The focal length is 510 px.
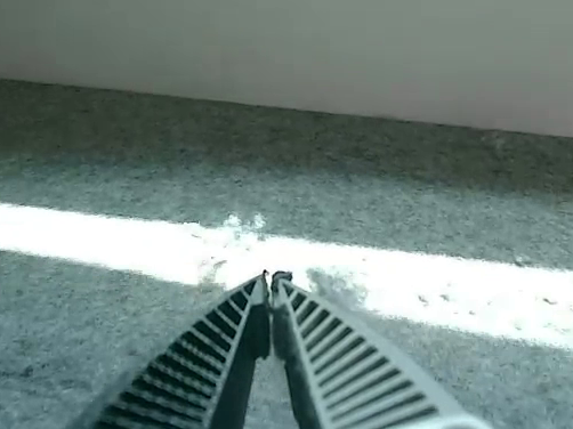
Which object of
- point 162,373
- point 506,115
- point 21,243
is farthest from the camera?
point 506,115

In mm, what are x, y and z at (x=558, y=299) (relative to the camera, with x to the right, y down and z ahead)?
(156, 49, 294)

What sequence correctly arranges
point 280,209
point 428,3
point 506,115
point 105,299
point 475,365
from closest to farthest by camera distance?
point 475,365, point 105,299, point 280,209, point 428,3, point 506,115

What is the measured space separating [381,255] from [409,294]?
0.035m

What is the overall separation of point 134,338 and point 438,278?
0.565 ft

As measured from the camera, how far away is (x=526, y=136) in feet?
1.465

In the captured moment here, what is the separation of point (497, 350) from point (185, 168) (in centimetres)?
23.9

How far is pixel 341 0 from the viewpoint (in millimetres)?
404

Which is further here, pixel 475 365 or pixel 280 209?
pixel 280 209

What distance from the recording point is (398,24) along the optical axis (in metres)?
0.410

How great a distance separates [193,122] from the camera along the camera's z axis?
435mm

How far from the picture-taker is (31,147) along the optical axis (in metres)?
0.390

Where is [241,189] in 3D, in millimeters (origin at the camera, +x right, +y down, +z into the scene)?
(-32, -17, 362)

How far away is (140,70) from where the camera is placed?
0.462m

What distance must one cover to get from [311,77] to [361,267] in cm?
20.7

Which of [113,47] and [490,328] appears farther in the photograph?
[113,47]

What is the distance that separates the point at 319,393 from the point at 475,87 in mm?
398

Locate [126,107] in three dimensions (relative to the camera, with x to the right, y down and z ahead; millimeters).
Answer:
(-139, -93, 449)

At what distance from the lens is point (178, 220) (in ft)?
1.086

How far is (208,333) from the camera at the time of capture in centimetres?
11.2

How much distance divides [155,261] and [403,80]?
0.868 feet

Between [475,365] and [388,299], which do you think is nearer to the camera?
[475,365]

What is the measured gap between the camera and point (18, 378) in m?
0.236
